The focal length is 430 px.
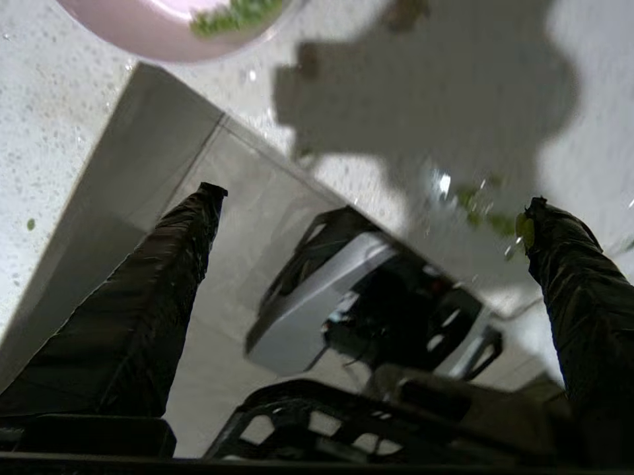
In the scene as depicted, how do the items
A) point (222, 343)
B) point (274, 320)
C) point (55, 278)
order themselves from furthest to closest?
point (222, 343)
point (274, 320)
point (55, 278)

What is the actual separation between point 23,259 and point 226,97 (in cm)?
17.1

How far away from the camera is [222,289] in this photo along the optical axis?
1.309 meters

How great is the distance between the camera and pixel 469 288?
0.908 feet

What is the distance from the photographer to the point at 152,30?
20.4cm

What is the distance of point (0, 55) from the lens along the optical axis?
0.702 ft

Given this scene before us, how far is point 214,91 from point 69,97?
7.5 cm

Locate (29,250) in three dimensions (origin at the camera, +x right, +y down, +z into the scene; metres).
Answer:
(-0.179, 0.008, 0.270)

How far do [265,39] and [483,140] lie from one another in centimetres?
12.3

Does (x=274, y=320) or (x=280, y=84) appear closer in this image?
(x=280, y=84)

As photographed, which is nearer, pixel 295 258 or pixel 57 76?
pixel 57 76

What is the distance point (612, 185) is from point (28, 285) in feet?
1.193

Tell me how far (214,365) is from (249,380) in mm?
131

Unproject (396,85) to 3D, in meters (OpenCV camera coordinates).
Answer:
(0.040, -0.077, 0.217)

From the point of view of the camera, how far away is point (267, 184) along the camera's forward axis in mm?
1118

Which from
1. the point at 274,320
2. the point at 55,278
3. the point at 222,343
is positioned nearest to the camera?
the point at 55,278

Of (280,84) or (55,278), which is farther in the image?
(55,278)

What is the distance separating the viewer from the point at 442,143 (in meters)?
0.231

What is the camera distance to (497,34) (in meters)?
0.204

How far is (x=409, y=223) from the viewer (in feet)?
0.839

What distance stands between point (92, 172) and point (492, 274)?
25.0 cm

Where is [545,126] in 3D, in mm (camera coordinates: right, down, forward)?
(120, -58, 224)

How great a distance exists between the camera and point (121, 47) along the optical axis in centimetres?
19.4
